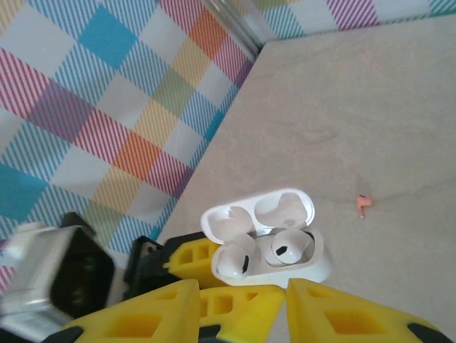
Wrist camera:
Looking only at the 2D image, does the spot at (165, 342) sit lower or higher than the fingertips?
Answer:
Lower
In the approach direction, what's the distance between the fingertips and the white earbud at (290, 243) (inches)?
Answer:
1.4 in
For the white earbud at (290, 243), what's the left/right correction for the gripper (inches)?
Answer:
Right 0.8 in
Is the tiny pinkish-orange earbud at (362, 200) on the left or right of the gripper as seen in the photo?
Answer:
Right
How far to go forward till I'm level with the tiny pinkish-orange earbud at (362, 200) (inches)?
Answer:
11.6 in
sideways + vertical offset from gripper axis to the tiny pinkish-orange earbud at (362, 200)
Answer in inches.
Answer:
Right 6.8 in, down 5.3 in
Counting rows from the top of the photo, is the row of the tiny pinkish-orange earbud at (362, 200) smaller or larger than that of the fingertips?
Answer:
Smaller
